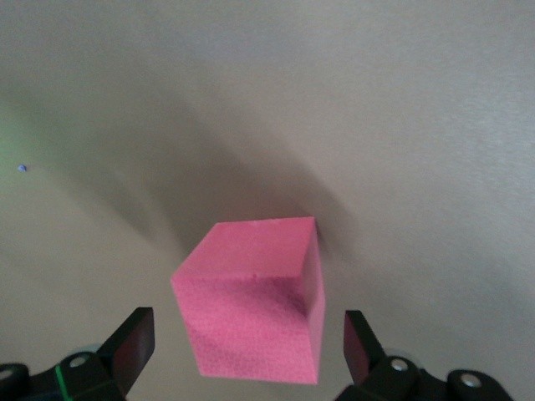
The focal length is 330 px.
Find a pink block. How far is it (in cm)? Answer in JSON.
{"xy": [247, 287], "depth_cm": 13.5}
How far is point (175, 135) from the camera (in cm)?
18.3
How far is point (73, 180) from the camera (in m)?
0.211
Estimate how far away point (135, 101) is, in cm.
18.0
